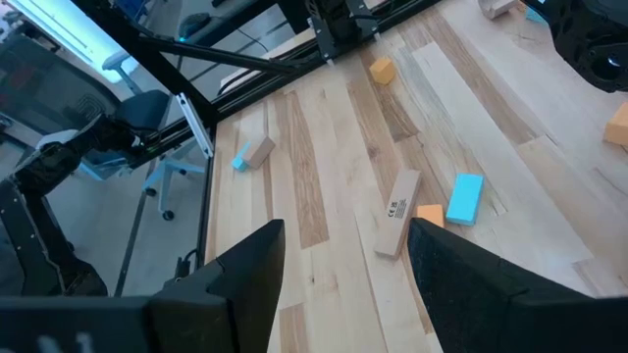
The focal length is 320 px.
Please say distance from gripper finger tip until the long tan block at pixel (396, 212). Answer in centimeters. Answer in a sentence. The long tan block at pixel (396, 212) sits 31.5 centimeters from the gripper's fingertips.
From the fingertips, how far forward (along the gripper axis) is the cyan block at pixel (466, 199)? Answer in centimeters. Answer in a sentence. The along-axis distance from the fingertips to the cyan block at pixel (466, 199) works out to 24.6 centimeters.
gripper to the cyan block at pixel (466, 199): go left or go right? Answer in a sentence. Measured against the claw, the cyan block at pixel (466, 199) lies right.
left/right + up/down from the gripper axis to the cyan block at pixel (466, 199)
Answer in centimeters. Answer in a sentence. Aligning the claw with the cyan block at pixel (466, 199) in the gripper's frame takes 16.4 centimeters to the right and 9.7 centimeters down.
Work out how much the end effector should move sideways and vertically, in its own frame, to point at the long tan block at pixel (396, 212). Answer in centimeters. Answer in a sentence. Aligning the claw with the long tan block at pixel (396, 212) in the gripper's frame takes 9.1 centimeters to the right and 12.8 centimeters down.
